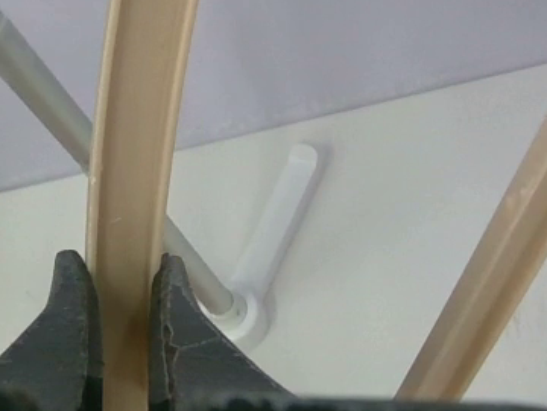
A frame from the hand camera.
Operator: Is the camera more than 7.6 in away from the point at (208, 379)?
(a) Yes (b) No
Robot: b
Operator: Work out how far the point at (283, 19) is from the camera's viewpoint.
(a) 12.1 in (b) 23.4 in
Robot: b
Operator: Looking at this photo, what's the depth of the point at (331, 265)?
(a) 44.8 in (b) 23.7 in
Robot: b
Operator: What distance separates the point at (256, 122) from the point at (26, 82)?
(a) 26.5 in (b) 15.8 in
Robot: b
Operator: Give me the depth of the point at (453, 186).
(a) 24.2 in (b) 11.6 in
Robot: a
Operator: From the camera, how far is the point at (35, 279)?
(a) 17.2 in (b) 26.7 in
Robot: b
